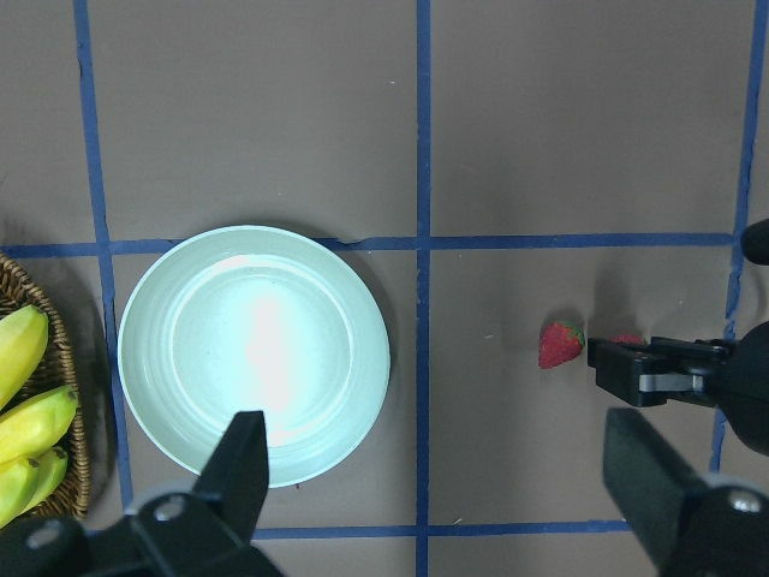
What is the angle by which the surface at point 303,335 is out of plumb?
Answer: 89 degrees.
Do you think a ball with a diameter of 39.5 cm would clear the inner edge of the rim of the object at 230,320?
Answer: No.
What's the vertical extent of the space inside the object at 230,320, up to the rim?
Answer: 1.9 cm.
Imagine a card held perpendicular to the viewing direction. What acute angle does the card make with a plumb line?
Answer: 79 degrees.
